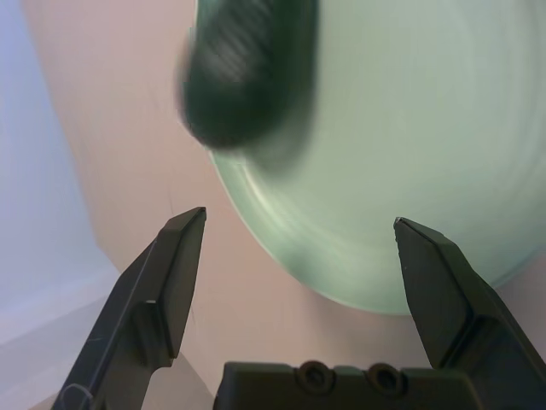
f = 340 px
Answer this for the image: pixel (385, 133) closer to the camera than pixel (436, 261)?
(a) Yes (b) No
Answer:
(b) No
need distance pixel (424, 307) to pixel (457, 269)
Use centimeters. Roughly is fine.
Answer:
2 centimetres
How far is pixel (424, 307) from where the picture was taken?
(a) 24 centimetres (b) 15 centimetres (c) 6 centimetres (d) 10 centimetres
Answer:
(d) 10 centimetres
distance from pixel (400, 149) to pixel (385, 133) in centimeters? Roughly is fine.
Answer:
1 centimetre
farther from camera: pixel (400, 149) than pixel (249, 367)?
(a) Yes (b) No
Answer:
(a) Yes
